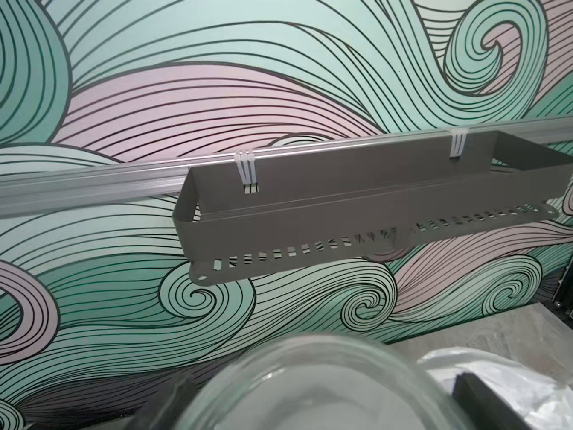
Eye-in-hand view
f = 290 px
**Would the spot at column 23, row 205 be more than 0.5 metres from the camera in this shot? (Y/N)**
N

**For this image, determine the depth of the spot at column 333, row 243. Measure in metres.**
0.257

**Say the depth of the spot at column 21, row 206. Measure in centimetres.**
36.1

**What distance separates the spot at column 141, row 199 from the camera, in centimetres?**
38.8

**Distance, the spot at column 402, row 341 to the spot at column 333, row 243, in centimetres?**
44.3

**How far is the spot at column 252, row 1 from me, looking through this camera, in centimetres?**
30.7

